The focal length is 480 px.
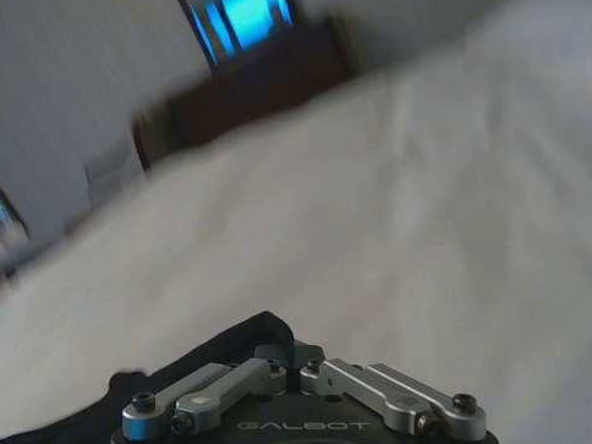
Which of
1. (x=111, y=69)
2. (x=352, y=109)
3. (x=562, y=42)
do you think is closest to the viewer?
(x=562, y=42)

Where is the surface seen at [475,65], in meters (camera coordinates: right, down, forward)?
(0.326, -0.286, 0.912)

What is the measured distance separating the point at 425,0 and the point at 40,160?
3.13 metres

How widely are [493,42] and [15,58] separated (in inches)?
145.33

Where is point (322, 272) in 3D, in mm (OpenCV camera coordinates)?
(25, 49, 471)

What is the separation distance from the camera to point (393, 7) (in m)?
3.04

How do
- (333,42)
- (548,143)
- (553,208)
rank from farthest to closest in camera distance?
(333,42) → (548,143) → (553,208)

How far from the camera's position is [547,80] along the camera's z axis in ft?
2.28

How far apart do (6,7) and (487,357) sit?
417.1 cm

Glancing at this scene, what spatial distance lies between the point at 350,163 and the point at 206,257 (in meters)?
0.26

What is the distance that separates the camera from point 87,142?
12.264 ft

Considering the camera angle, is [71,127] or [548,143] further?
[71,127]

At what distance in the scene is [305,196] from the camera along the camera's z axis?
68.1 centimetres

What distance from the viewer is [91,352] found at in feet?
1.67

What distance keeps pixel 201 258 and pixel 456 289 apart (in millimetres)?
366

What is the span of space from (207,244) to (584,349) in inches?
20.07

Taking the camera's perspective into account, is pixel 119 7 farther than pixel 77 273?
Yes

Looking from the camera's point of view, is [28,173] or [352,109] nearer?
[352,109]

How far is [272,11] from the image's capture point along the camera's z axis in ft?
10.30

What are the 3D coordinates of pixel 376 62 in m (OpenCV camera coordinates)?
(0.513, -1.025, 3.185)

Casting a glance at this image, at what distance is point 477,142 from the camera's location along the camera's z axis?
0.58 m

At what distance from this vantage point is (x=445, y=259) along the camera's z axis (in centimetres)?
40.0

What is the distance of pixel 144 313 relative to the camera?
543 millimetres
